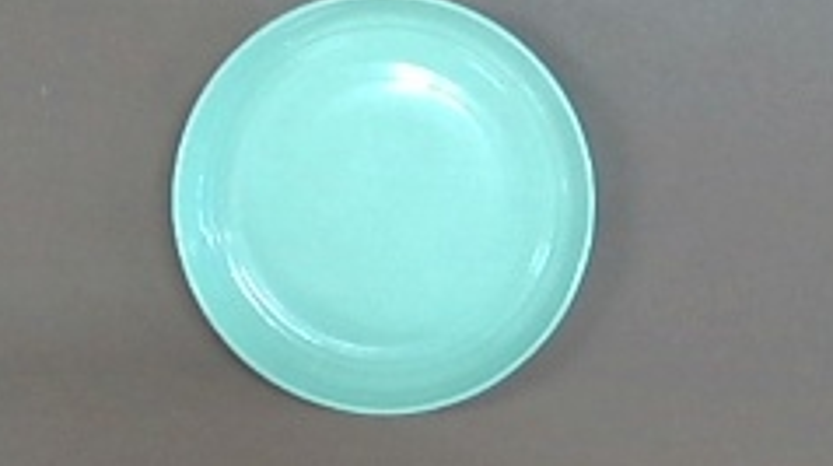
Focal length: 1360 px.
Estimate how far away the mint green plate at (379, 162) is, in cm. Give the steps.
Physical size ≈ 19.8 cm
Opposite edges: (173, 203), (593, 203)
Size in pixels = 593 - 173 = 420 px
Distance from the camera = focal length × physical size / size in pixels = 1360 × 19.8 / 420 = 64.1 cm
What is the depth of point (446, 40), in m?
0.637
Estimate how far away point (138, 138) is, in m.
0.659
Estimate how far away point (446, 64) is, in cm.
64.3
